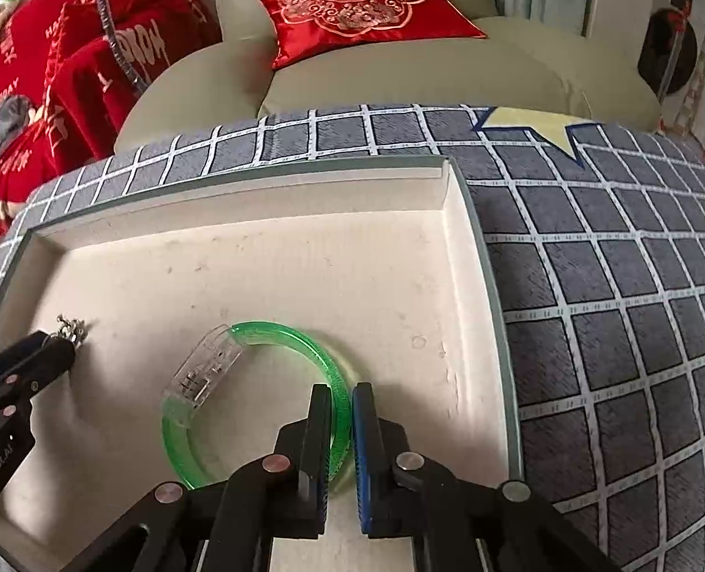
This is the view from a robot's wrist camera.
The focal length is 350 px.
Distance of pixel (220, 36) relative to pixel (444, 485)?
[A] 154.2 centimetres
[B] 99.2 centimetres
A

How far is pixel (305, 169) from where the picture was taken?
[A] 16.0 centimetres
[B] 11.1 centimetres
A

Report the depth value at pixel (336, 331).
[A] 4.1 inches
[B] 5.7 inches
B

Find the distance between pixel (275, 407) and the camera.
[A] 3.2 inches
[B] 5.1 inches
B

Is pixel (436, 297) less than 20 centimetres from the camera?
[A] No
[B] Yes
B

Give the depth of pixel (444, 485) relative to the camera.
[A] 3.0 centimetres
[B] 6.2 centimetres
B

